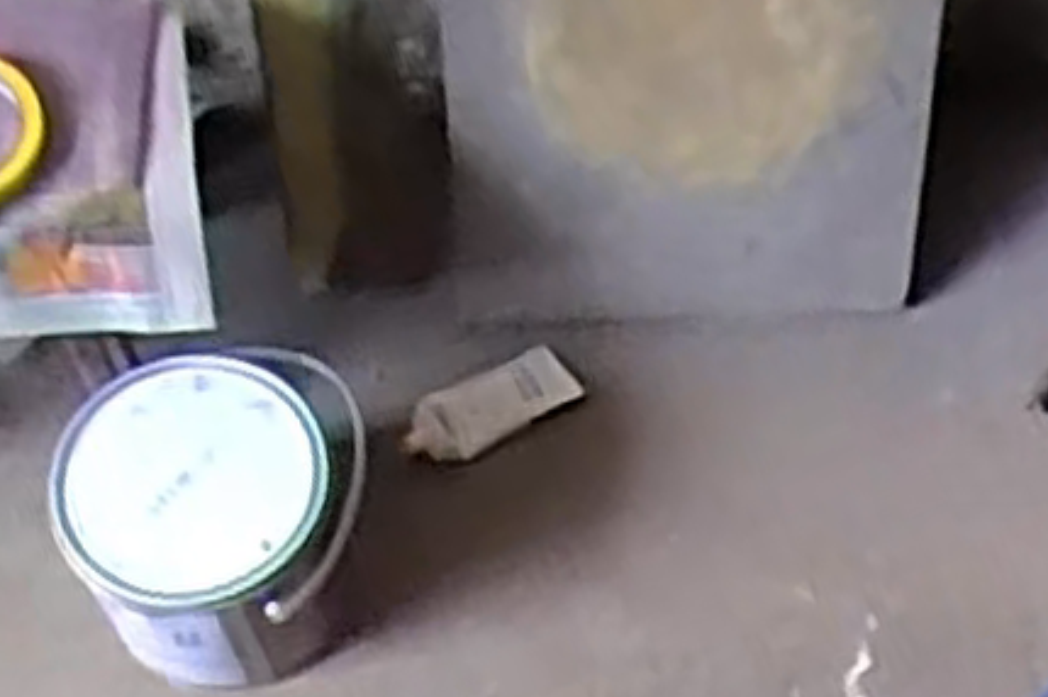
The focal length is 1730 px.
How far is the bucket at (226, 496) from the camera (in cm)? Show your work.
Edges: (210, 348), (210, 686)
True size ≈ 19.9 cm
Apparent size = 686 - 348 = 338 px
Distance = focal length · true size / apparent size = 1730 · 19.9 / 338 = 101.9 cm
